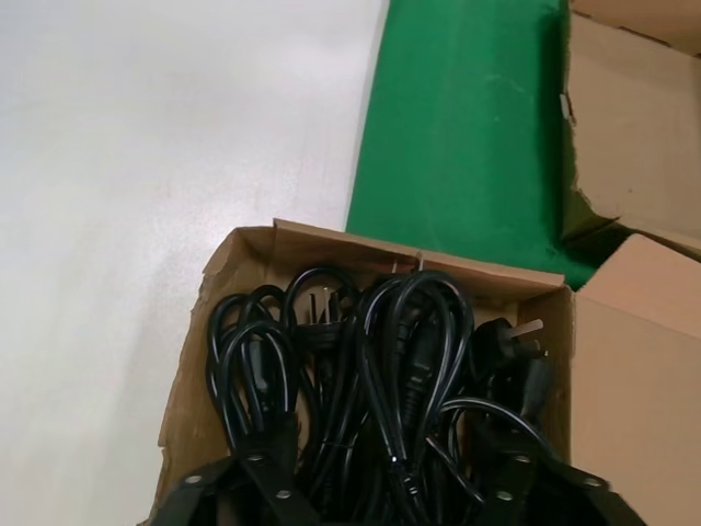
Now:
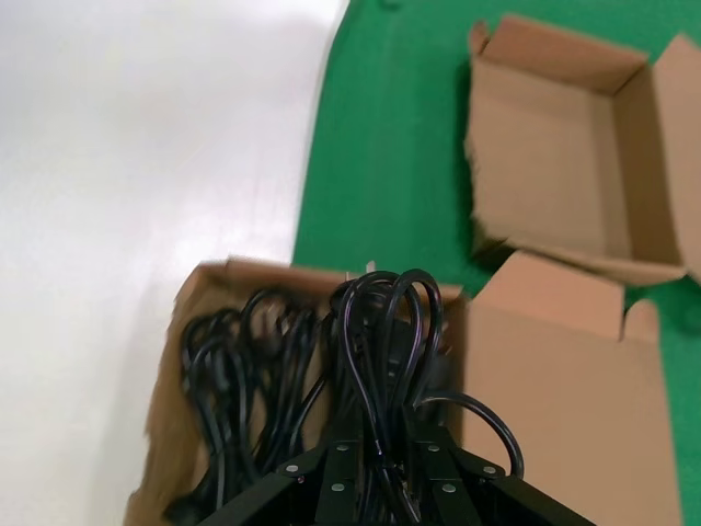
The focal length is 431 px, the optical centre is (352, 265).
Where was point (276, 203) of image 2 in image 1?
[327, 162]
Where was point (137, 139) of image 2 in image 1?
[161, 76]
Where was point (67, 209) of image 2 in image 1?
[72, 155]
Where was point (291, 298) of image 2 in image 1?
[347, 280]
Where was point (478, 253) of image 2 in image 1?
[572, 236]
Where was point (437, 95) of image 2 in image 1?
[518, 49]
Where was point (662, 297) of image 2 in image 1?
out of view
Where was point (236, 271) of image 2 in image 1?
[284, 237]
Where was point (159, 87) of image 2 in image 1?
[190, 16]
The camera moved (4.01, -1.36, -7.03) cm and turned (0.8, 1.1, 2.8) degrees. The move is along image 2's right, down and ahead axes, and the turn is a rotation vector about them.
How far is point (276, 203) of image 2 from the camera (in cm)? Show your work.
Same point in image 1: (327, 162)
Lens distortion: small
With the camera's turn undone = (327, 162) rotated by (-0.8, -1.1, -2.8) degrees = (314, 170)
Shift in x = 314 - 276 = 38 px
Pixels from centre = 314 - 352 = -38 px
Depth = (focal length · move right - pixels from centre · move ahead) / shift = (431 · 4.01 - (-38) · (-7.03)) / 38 = (1728.31 - 267.14) / 38 = 1461.17 / 38 = 38.5 cm
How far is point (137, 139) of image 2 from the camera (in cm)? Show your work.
Same point in image 1: (161, 76)
Lens distortion: small
With the camera's turn undone = (161, 76) rotated by (-0.8, -1.1, -2.8) degrees = (143, 91)
Shift in y = 91 - 139 = -48 px
Pixels from centre = 91 - 265 = -174 px
Depth = (focal length · move down - pixels from centre · move ahead) / shift = (431 · (-1.36) - (-174) · (-7.03)) / (-48) = (-586.16 - 1223.22) / (-48) = -1809.38 / (-48) = 37.7 cm
